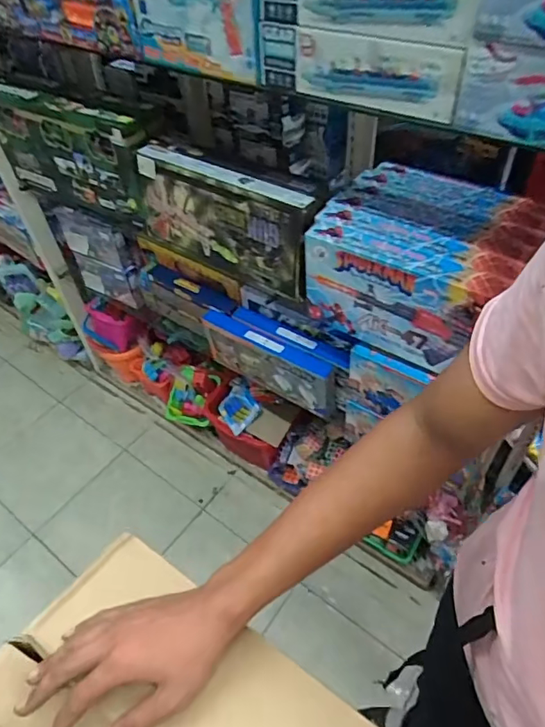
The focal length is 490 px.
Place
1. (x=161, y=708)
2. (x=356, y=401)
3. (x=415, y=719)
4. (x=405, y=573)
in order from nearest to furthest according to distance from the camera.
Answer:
(x=161, y=708) → (x=356, y=401) → (x=415, y=719) → (x=405, y=573)

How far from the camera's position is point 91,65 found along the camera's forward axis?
135.4cm

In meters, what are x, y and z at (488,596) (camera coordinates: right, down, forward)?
(0.209, 0.225, 0.474)

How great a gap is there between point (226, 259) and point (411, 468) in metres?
0.73

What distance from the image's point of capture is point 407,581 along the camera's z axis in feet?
4.56

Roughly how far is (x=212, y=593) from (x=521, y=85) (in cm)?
59.4

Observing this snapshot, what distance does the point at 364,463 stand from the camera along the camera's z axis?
18.14 inches

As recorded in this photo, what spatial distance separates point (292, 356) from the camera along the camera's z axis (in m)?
1.09

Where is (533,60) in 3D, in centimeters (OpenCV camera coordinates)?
(26.5, -30.8, 49.9)

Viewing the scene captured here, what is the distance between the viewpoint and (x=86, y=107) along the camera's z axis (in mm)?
1096

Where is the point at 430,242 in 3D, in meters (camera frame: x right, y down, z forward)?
(0.252, -0.193, 0.780)

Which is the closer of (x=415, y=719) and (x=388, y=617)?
(x=415, y=719)

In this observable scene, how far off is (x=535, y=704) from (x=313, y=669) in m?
1.14

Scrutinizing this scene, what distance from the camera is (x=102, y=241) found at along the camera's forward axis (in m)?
1.35

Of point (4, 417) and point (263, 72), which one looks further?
point (4, 417)

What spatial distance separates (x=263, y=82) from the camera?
2.394 ft

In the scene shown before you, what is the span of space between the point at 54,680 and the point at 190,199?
85.5cm

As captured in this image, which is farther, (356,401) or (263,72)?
(356,401)

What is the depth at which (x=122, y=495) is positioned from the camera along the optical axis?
5.299ft

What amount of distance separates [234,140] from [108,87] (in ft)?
1.57

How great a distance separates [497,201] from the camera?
839 mm

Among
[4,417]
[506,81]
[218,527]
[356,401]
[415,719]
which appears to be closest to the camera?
[506,81]

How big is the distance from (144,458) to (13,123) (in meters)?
1.08
